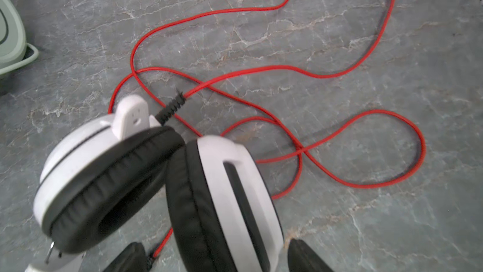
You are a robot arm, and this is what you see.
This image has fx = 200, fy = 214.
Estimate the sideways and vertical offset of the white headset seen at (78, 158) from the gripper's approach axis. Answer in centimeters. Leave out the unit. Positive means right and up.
[-7.2, 3.1]
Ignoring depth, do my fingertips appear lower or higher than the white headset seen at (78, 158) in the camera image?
lower
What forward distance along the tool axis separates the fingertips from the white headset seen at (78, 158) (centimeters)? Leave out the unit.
2.8
